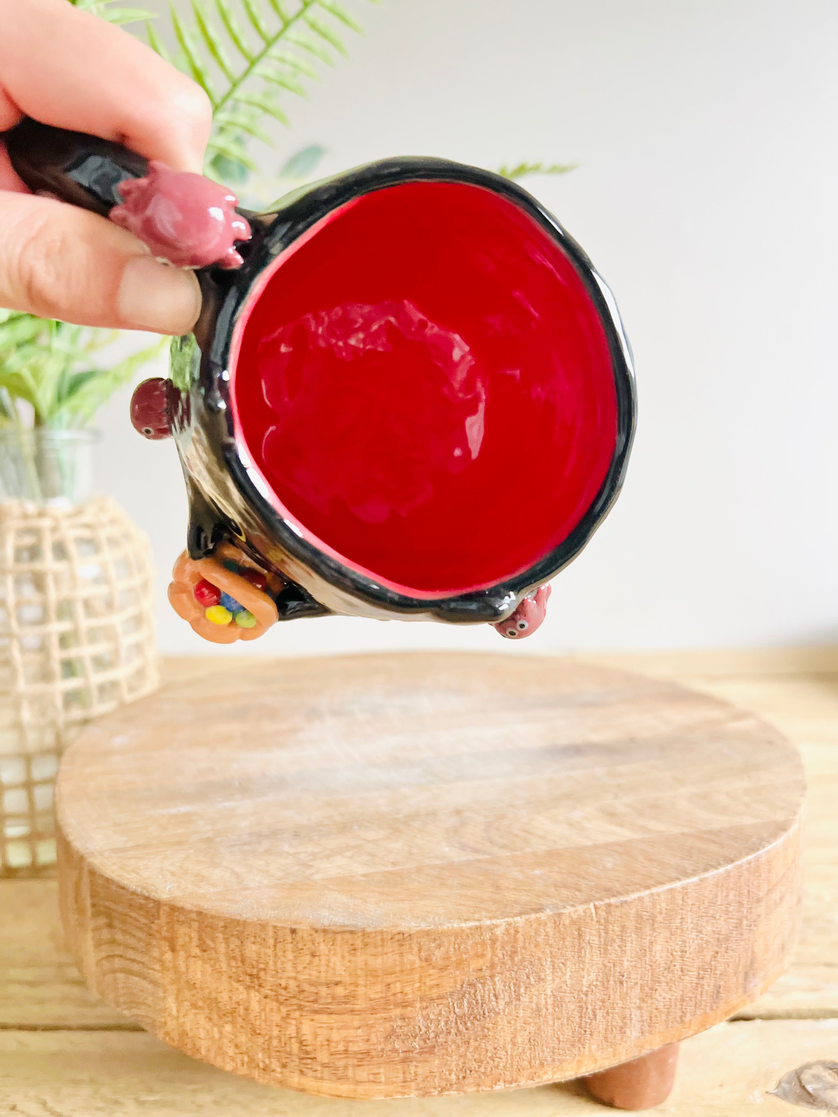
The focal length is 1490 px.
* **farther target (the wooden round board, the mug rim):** The wooden round board.
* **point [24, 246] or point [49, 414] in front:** Point [24, 246].
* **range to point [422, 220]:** 347 mm.
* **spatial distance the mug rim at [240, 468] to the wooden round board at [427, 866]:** 127 mm.
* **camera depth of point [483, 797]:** 419 mm.
